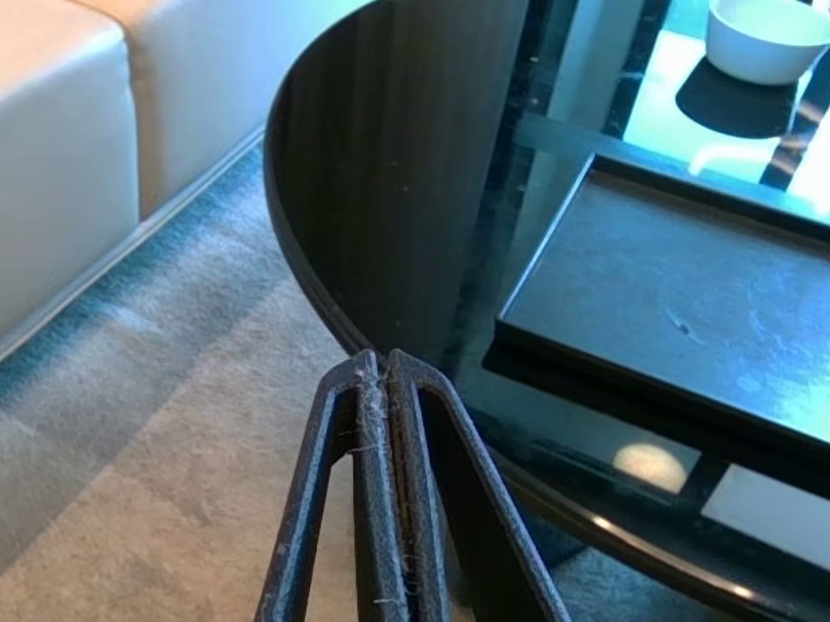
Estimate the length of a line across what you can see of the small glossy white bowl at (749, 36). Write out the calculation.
Real size ≈ 10.7 cm
Edges: (707, 31), (827, 47)
Size in pixels = √((827 − 707)² + (47 − 31)²) = 121 px
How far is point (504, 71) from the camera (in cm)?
82.3
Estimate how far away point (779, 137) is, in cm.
77.3
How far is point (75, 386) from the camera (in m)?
1.138
